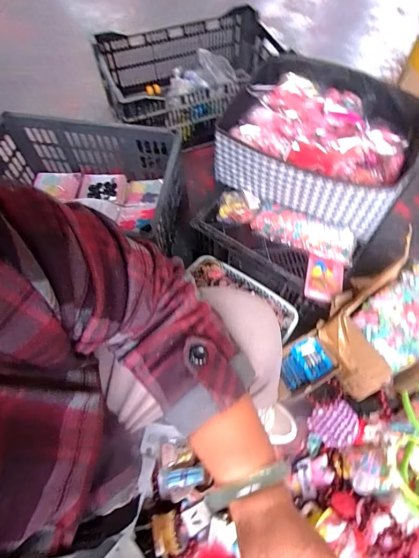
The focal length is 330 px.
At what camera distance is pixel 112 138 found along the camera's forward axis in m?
0.920

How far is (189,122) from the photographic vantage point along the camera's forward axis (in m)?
1.112

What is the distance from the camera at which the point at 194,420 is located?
0.994 feet

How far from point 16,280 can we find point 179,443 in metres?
0.665

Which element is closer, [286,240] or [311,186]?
[311,186]

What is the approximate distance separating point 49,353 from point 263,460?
192 mm

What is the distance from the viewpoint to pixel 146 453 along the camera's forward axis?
2.414 feet

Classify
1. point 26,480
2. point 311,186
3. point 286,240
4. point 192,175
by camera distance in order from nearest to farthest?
point 26,480 < point 311,186 < point 286,240 < point 192,175

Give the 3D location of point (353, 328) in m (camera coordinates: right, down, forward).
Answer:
(0.271, 0.094, 0.619)

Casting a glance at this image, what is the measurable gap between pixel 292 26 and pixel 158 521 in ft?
6.879

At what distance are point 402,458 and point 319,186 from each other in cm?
59.7

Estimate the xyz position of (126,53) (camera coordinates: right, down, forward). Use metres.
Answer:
(-0.311, -0.844, 1.279)

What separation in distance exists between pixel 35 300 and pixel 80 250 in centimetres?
5.5

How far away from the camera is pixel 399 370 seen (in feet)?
1.948

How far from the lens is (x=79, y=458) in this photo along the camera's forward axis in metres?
0.271

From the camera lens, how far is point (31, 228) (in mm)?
207

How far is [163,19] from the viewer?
7.079 ft

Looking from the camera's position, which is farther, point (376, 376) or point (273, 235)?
point (273, 235)

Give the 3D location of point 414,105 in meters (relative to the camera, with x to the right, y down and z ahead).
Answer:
(0.470, -0.397, 0.759)

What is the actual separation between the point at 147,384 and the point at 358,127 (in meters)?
0.731

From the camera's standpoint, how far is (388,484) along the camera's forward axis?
652mm

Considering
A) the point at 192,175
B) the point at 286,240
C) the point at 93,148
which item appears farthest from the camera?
the point at 192,175

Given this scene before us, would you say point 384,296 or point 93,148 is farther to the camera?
point 93,148
